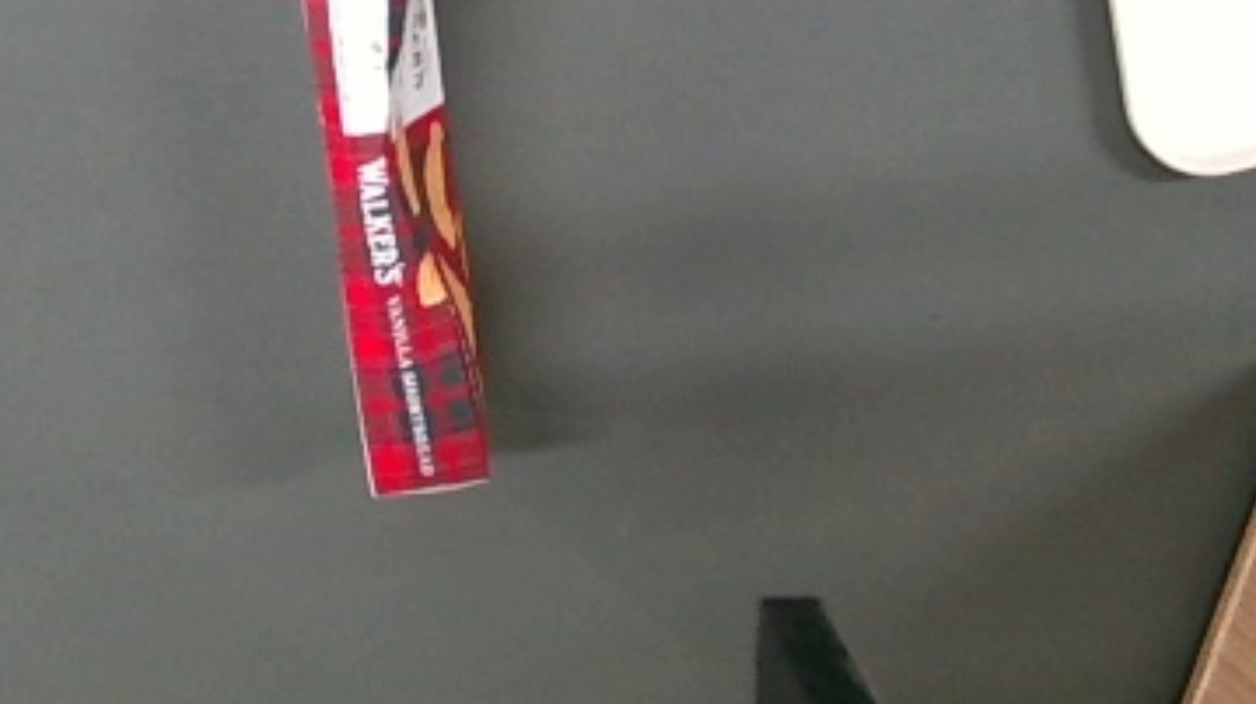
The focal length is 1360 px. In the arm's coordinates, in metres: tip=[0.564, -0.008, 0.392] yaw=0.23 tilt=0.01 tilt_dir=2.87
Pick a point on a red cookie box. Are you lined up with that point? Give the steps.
Red cookie box: pixel (397, 183)
Going straight down, the gripper lands at: (416, 190)
Gap right in the image ≈ -0.005 m
Gap up in the image ≈ 0.004 m
Image right, in the arm's axes = (cos(yaw), sin(yaw)) = (cos(0.23), sin(0.23)) = (0.974, 0.228)
Image up, in the arm's axes = (-sin(yaw), cos(yaw)) = (-0.228, 0.974)
Move = gap right · image right + gap up · image up = -0.005 · (0.974, 0.228) + 0.004 · (-0.228, 0.974) = (-0.006, 0.003) m
New position = tip + move = (0.564, -0.008) + (-0.006, 0.003) = (0.558, -0.005) m
Distance to move = √((-0.006)² + 0.003²) = 0.007 m
Lined up (within 0.02 m)? 0.007 < 0.02, so yes
